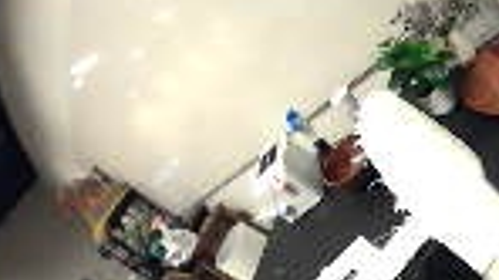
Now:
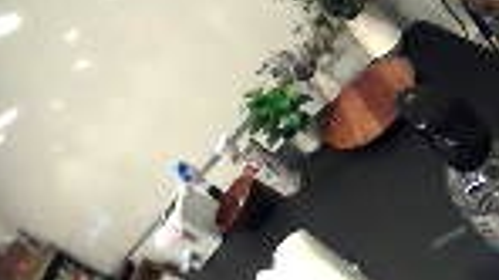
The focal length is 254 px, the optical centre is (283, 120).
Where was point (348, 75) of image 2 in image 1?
[483, 39]
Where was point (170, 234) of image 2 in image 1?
[268, 184]
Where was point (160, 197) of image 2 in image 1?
[255, 145]
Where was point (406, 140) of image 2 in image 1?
out of view
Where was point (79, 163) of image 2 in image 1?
[170, 104]
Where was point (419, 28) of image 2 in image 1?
out of view
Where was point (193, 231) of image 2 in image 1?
[296, 183]
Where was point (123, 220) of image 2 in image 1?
[202, 166]
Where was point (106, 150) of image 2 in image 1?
[202, 92]
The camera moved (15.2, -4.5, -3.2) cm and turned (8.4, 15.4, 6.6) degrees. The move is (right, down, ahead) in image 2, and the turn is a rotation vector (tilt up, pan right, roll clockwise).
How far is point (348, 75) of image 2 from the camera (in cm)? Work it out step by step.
Match in image 1: (483, 39)
Lens distortion: too large to triangulate
Estimated depth: about 82.5 cm
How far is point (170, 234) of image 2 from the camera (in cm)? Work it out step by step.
Match in image 1: (268, 184)
Lens distortion: too large to triangulate
Estimated depth: about 74.6 cm
